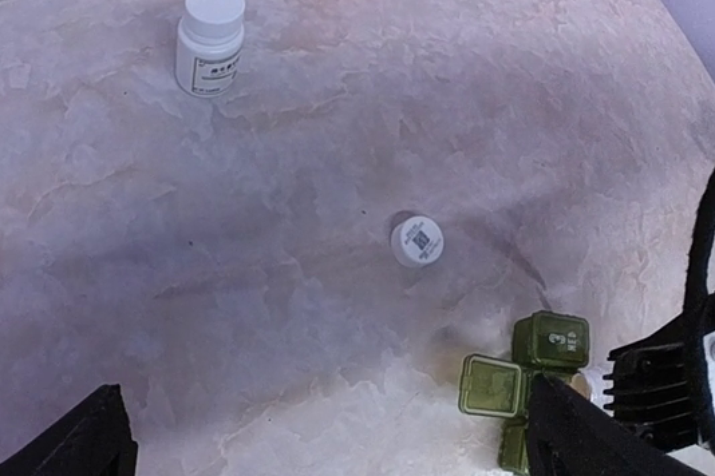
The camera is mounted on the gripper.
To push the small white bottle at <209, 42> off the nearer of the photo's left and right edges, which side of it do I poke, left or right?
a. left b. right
b
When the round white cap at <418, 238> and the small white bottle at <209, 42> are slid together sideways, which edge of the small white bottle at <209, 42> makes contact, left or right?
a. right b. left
a
